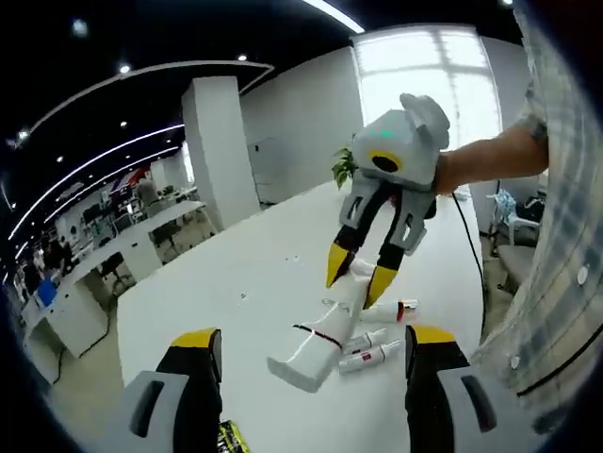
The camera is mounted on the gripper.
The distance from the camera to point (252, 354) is 36 cm.
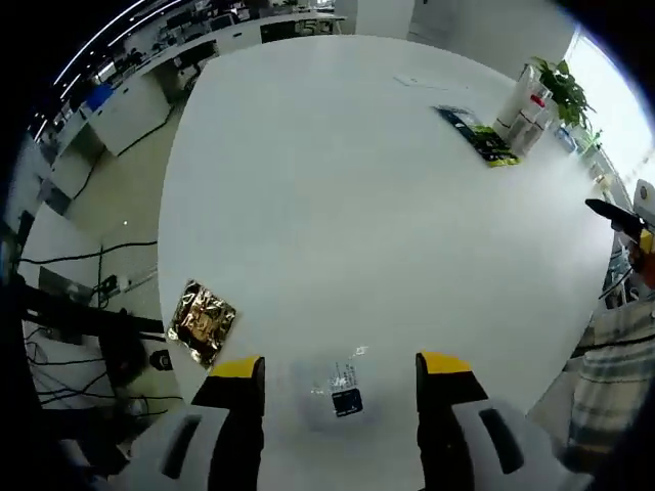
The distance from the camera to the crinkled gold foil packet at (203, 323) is 16 cm.
